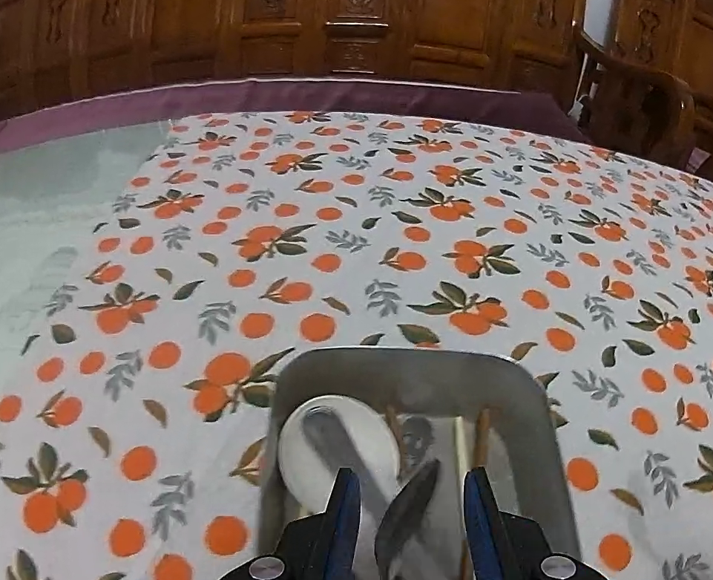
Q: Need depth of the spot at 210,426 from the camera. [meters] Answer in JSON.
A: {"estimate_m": 0.232}
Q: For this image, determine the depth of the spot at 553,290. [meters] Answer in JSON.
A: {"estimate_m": 0.329}
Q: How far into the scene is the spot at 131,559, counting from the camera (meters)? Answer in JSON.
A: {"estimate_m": 0.173}
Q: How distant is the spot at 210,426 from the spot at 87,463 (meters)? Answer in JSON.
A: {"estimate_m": 0.078}
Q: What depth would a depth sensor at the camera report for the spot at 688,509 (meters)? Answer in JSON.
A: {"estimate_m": 0.192}
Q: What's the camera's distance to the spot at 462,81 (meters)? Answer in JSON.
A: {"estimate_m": 1.103}
